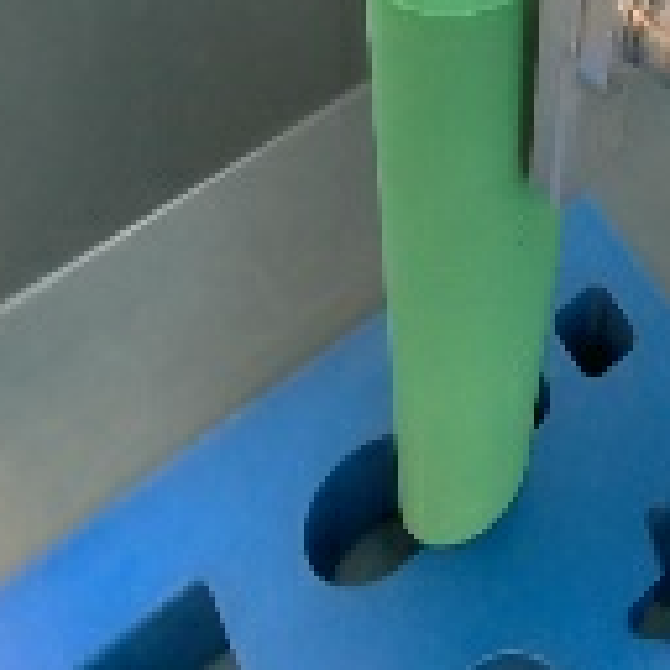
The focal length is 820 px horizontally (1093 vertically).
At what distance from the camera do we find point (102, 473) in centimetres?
32.4

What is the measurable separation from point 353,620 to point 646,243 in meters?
0.184

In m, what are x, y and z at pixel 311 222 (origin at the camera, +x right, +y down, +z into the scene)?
(-0.009, -0.037, 0.361)

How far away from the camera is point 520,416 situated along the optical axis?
0.639 feet

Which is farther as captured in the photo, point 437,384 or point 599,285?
point 599,285

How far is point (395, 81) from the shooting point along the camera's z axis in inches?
4.89

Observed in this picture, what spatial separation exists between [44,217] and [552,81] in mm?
281

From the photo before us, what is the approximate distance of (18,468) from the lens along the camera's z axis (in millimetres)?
329

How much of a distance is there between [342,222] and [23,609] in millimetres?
170

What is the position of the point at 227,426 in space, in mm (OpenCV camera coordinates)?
(-33, 21, 268)

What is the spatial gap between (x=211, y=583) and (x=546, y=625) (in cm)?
9.7

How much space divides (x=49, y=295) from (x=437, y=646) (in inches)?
8.30

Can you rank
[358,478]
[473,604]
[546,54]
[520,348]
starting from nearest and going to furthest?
[546,54]
[520,348]
[473,604]
[358,478]

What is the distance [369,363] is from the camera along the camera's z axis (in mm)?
271

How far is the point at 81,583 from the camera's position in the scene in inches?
9.95

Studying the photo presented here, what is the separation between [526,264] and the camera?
6.05 inches

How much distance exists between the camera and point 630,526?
237mm

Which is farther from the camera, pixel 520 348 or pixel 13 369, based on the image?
pixel 13 369

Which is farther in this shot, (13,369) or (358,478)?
(13,369)

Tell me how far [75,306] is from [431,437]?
210mm

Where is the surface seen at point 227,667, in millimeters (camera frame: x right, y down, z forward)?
(-34, 82, 285)

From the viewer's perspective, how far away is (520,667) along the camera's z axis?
23.3cm

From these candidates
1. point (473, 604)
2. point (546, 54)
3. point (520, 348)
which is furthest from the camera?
point (473, 604)
